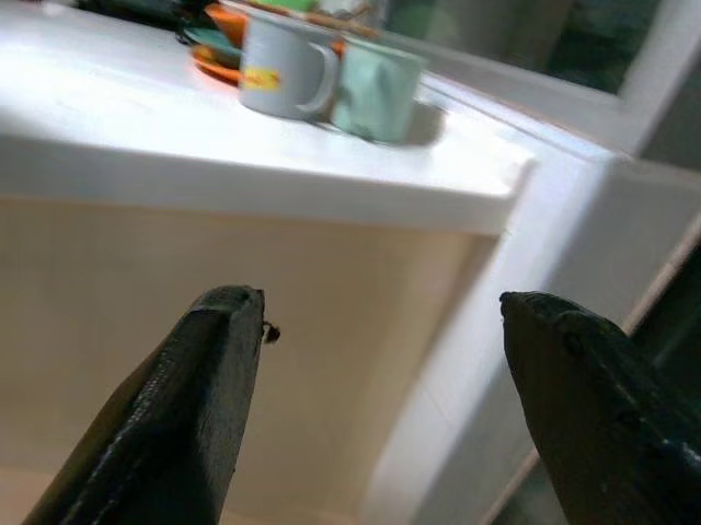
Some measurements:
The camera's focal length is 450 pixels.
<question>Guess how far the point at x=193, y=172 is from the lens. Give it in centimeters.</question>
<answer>24.4 centimeters</answer>
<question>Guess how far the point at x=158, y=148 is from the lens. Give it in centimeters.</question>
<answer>23.9 centimeters</answer>
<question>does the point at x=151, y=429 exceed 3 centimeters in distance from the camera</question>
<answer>Yes</answer>
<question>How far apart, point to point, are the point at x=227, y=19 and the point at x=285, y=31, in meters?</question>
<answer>0.118 meters</answer>
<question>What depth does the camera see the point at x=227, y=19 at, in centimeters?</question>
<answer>43.3 centimeters</answer>
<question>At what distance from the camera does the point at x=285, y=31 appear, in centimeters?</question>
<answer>35.3 centimeters</answer>
